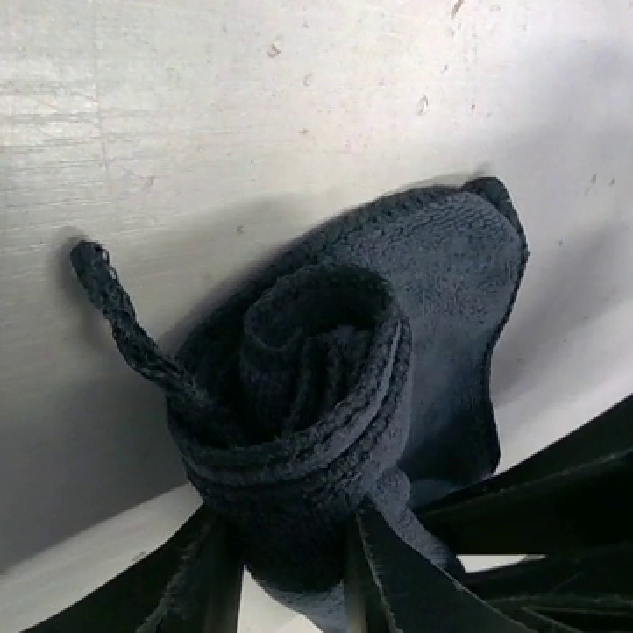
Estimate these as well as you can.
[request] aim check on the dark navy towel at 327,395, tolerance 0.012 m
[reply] No
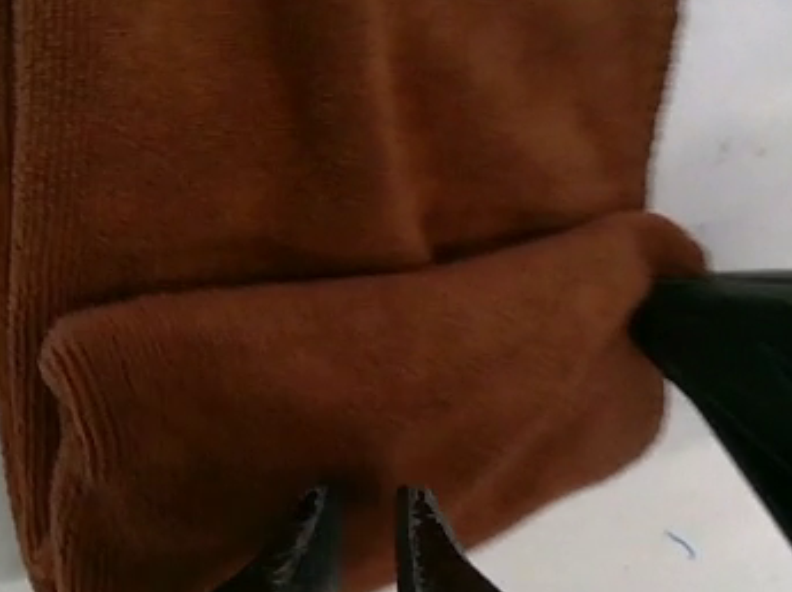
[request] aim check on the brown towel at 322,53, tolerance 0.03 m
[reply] No
